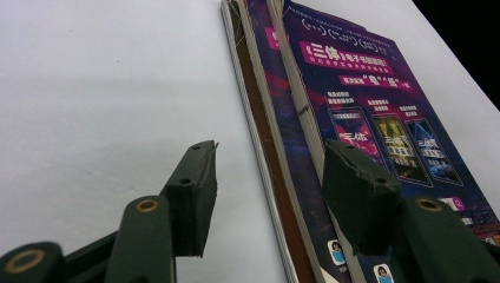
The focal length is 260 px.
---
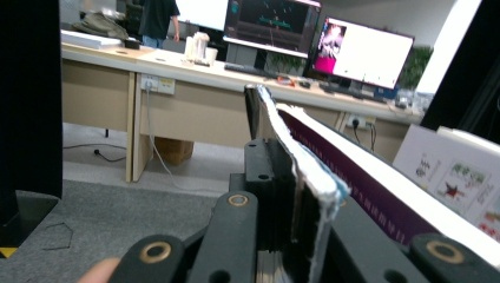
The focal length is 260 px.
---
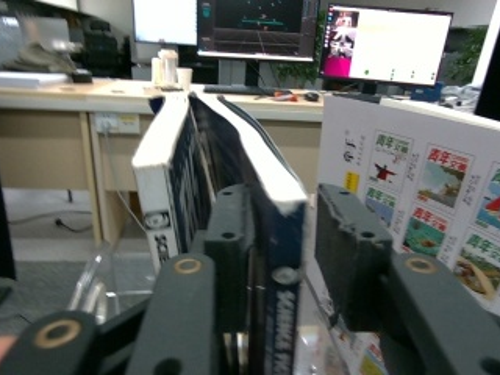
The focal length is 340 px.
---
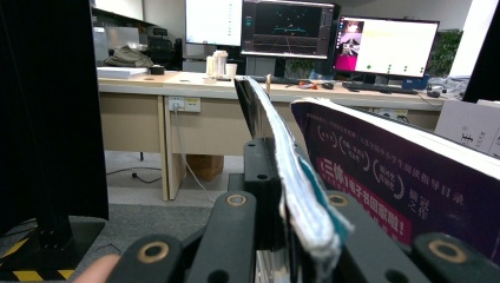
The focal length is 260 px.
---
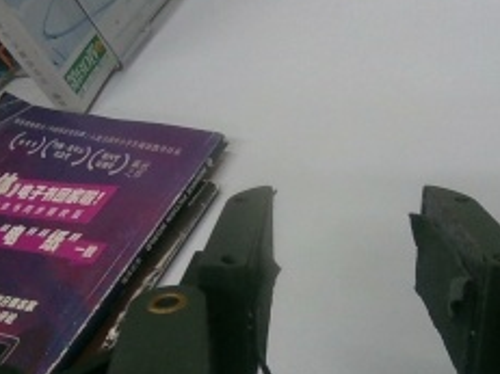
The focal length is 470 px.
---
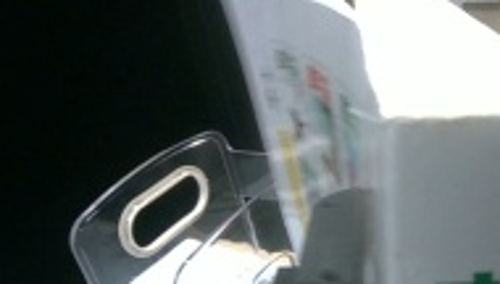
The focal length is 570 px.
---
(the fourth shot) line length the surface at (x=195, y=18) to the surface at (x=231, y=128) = 263.5 cm
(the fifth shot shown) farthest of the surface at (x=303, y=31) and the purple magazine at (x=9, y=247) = The surface at (x=303, y=31)
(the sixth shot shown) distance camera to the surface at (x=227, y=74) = 152.3 cm
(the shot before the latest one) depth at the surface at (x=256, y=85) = 26.8 cm
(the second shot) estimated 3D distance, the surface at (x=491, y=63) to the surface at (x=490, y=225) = 131.9 cm
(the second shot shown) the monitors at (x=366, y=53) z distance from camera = 166.3 cm
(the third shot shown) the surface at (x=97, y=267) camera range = 24.2 cm
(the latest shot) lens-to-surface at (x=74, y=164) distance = 139.6 cm
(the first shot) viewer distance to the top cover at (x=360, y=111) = 20.9 cm
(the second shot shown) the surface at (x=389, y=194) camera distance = 9.1 cm
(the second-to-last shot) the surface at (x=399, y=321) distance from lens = 14.7 cm
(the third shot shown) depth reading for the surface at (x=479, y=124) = 17.0 cm
